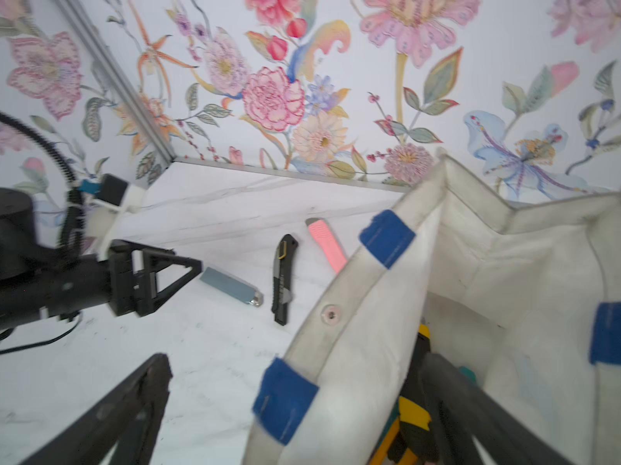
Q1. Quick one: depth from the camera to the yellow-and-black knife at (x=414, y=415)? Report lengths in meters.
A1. Estimated at 0.279 m.

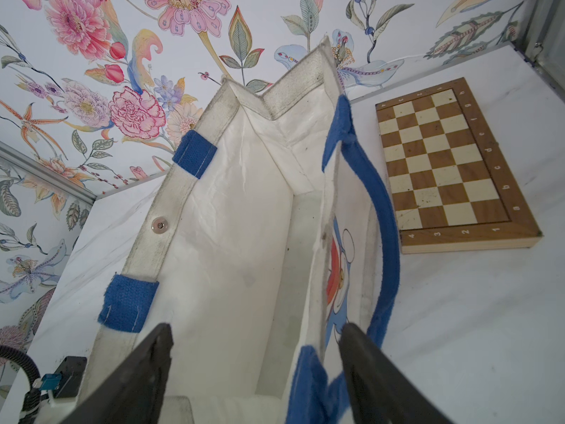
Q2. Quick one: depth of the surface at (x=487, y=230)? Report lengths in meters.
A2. Estimated at 0.286 m.

